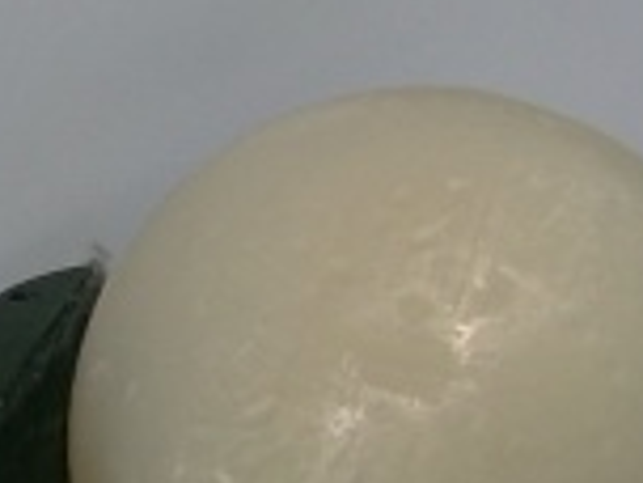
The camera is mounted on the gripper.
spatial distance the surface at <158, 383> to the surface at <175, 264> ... 1.1 centimetres.
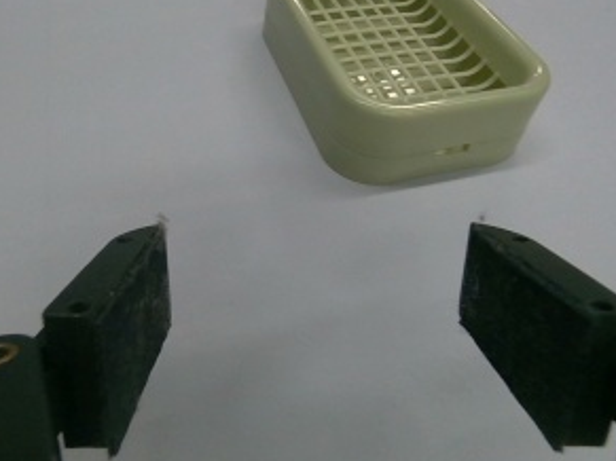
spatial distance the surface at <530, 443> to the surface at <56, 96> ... 20.7 centimetres.
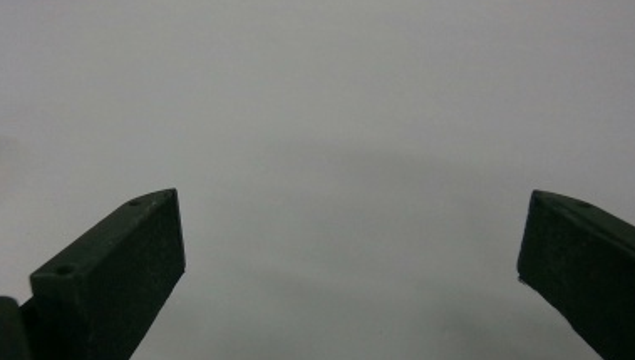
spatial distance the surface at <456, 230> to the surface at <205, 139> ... 11.6 centimetres.
